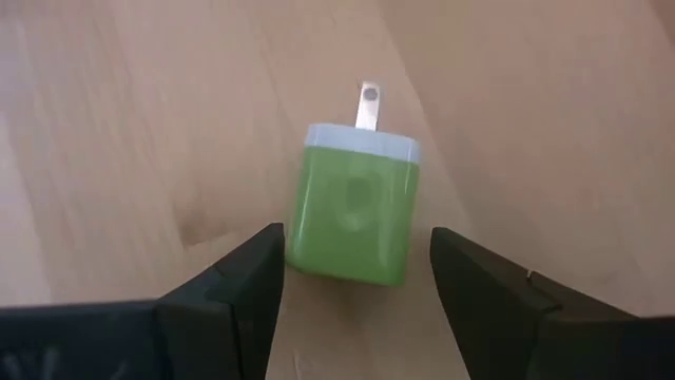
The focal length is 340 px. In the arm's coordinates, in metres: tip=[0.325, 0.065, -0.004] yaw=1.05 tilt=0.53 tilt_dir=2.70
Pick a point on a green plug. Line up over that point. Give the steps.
Green plug: at (355, 206)
Spot straight below the gripper: (369, 246)
Error right in the picture ≈ -0.004 m
Error up in the picture ≈ 0.009 m
Picture right, in the arm's axes = (cos(yaw), sin(yaw)) = (cos(1.05), sin(1.05)) = (0.498, 0.867)
Picture up, in the arm's axes = (-sin(yaw), cos(yaw)) = (-0.867, 0.498)
Move = error right * picture right + error up * picture up = -0.004 * (0.498, 0.867) + 0.009 * (-0.867, 0.498) = (-0.010, 0.001) m
New position = tip + move = (0.325, 0.065) + (-0.010, 0.001) = (0.315, 0.066) m
Length of the move = sqrt((-0.010)^2 + 0.001^2) = 0.010 m
Lined up already (within 0.02 m)? 0.010 < 0.02, so yes
